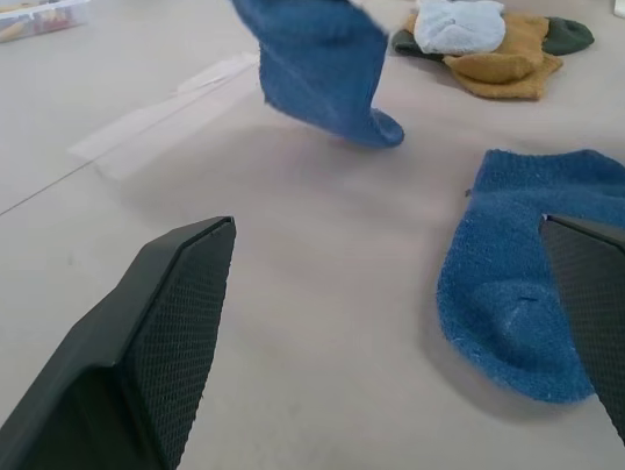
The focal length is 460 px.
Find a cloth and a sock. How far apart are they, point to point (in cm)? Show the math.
Cloth: pixel (322, 45), depth ≈ 20.3 cm
Sock: pixel (569, 36), depth ≈ 39.8 cm
Gap in the image plane ≈ 22.0 cm
Depth gap = 39.8 - 20.3 = 19.5 cm
Distance = √(gap in the image plane² + depth gap²) = √(22.0² + 19.5²) = 29.4 cm
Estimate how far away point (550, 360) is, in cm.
16.2
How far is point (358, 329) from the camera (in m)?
0.186
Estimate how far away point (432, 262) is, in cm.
21.4
